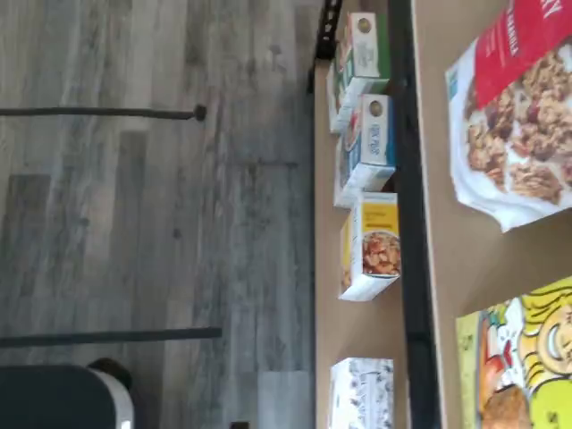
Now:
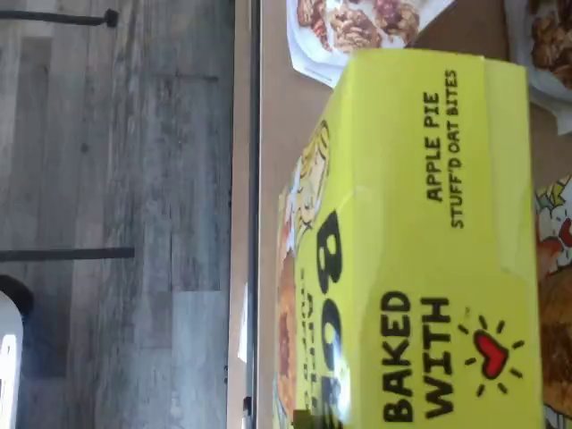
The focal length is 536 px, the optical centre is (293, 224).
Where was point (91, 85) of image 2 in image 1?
[182, 174]
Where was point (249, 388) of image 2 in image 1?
out of view
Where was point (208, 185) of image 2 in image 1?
[290, 266]
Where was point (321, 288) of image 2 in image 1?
out of view
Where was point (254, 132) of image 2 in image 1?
[416, 255]
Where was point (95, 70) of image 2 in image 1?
[186, 160]
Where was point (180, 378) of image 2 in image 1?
out of view
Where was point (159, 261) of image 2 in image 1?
[245, 341]
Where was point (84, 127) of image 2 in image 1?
[176, 213]
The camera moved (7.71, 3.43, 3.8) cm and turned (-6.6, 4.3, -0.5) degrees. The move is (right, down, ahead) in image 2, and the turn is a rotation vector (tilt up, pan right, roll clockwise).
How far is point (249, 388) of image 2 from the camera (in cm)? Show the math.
Match in image 1: out of view, so can't triangulate
Depth: about 27.9 cm
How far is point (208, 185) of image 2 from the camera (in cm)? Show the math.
Match in image 1: (290, 266)
Lens distortion: small
Without the rotation = (290, 266) rotated by (6.6, -4.3, 0.5) degrees = (250, 204)
Parallax in x = 250 - 208 = 42 px
Pixels from centre = 250 - 293 = -43 px
Depth = (focal length * move right - pixels from centre * move ahead) / parallax = (536 * 7.71 - (-43) * 3.8) / 42 = (4132.56 - (-163.4)) / 42 = 4295.96 / 42 = 102.3 cm
